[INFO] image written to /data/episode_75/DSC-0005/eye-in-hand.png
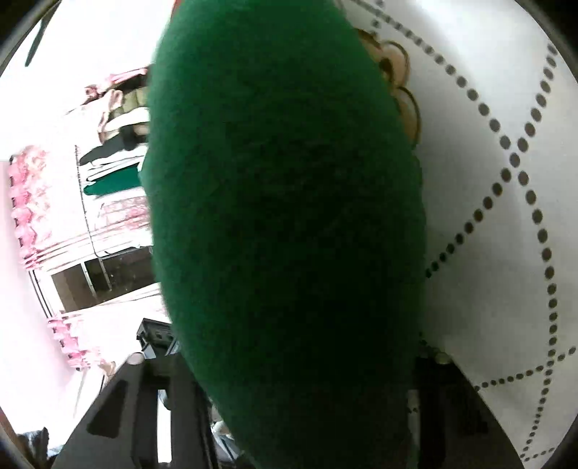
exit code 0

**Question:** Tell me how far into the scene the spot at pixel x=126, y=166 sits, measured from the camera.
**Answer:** 4.8ft.

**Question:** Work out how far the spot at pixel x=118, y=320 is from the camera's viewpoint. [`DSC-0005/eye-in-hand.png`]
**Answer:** 6.6ft.

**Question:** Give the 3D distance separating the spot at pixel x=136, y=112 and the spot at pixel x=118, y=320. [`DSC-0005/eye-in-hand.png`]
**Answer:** 7.6ft.

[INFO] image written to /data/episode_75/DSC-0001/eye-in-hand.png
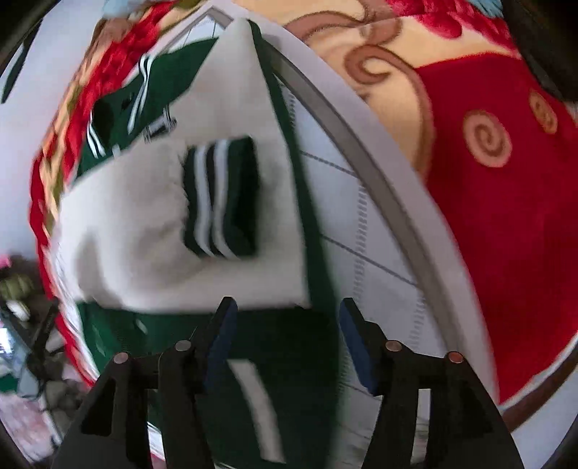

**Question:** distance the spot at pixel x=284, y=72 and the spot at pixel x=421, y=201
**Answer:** 0.6ft.

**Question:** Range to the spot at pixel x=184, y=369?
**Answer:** 0.2ft.

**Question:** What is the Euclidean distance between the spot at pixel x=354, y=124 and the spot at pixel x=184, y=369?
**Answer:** 0.6ft.

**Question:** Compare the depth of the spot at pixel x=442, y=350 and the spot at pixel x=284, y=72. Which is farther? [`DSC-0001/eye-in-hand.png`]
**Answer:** The spot at pixel x=284, y=72.

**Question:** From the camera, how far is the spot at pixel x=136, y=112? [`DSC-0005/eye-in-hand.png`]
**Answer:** 4.1ft.

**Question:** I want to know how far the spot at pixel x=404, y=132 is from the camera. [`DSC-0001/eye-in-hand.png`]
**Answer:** 0.5ft.

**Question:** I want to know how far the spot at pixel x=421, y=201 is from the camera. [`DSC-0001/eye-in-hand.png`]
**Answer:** 0.5ft.

